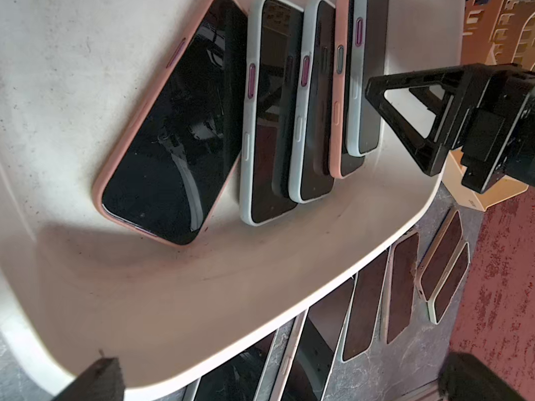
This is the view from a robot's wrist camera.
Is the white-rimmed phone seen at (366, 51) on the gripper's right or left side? Right
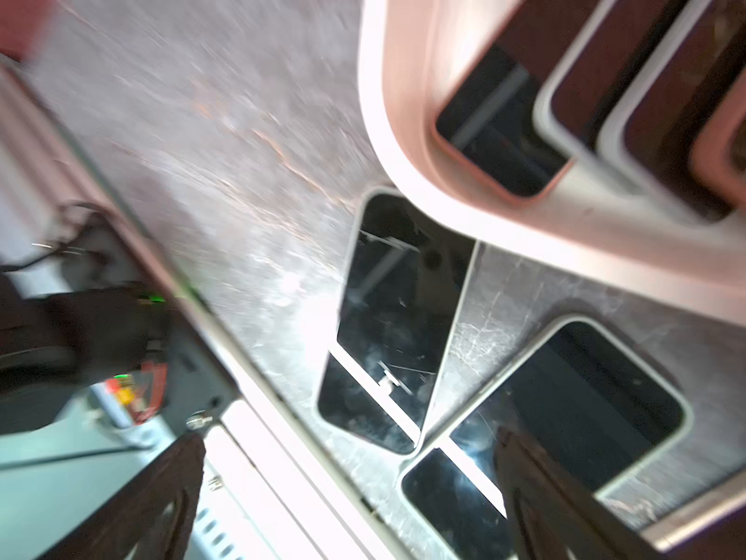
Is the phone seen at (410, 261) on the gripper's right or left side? Right
